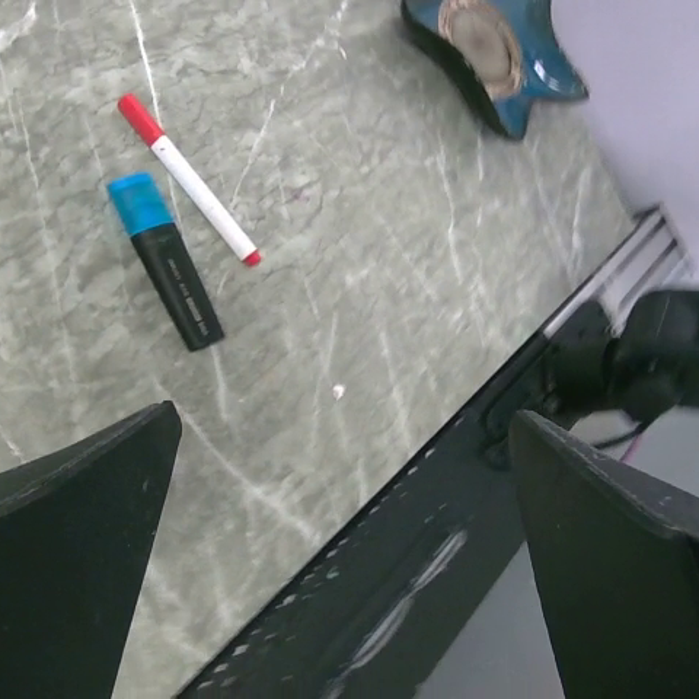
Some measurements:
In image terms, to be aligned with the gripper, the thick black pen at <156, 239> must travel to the right.
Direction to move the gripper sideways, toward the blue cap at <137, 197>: left.
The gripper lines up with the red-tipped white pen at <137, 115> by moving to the left.
